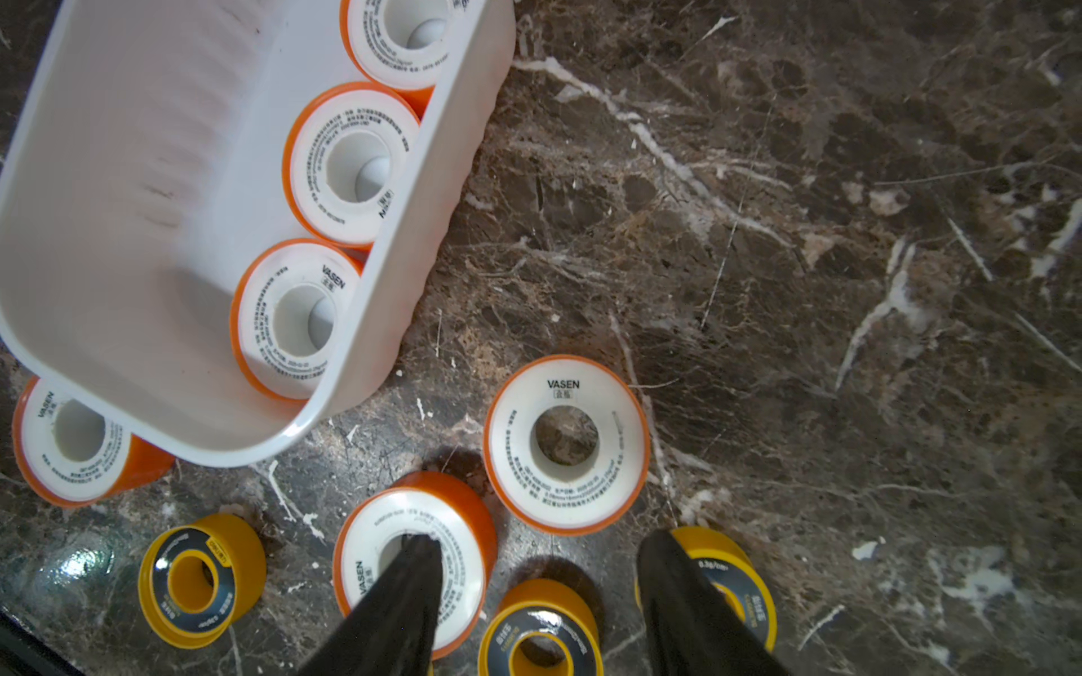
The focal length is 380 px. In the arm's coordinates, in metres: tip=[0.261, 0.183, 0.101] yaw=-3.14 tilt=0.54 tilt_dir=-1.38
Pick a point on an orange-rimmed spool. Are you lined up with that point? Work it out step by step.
Orange-rimmed spool: pixel (374, 539)
Where the gripper would land: (559, 469)
Error right in the image ≈ -0.084 m
Error up in the image ≈ -0.033 m
Image right, in the arm's axes = (cos(yaw), sin(yaw)) = (cos(-3.14), sin(-3.14)) = (-1.000, -0.002)
Image up, in the arm's axes = (-sin(yaw), cos(yaw)) = (0.002, -1.000)
Move = error right * image right + error up * image up = -0.084 * (-1.000, -0.002) + (-0.033) * (0.002, -1.000) = (0.084, 0.033) m
Goal = tip + move = (0.261, 0.183) + (0.084, 0.033) = (0.345, 0.216) m
Length of the move = sqrt(0.084^2 + 0.033^2) = 0.090 m
Lined up (within 0.02 m)? 0.090 >= 0.02, so no
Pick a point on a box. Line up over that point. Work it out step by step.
Box: pixel (146, 176)
Where the gripper would land: (559, 469)
Error right in the image ≈ -0.203 m
Error up in the image ≈ 0.126 m
Image right, in the arm's axes = (cos(yaw), sin(yaw)) = (cos(-3.14), sin(-3.14)) = (-1.000, -0.002)
Image up, in the arm's axes = (-sin(yaw), cos(yaw)) = (0.002, -1.000)
Move = error right * image right + error up * image up = -0.203 * (-1.000, -0.002) + 0.126 * (0.002, -1.000) = (0.203, -0.126) m
Goal = tip + move = (0.261, 0.183) + (0.203, -0.126) = (0.464, 0.057) m
Length of the move = sqrt(0.203^2 + (-0.126)^2) = 0.239 m
Already lined up (within 0.02 m)? 0.239 >= 0.02, so no
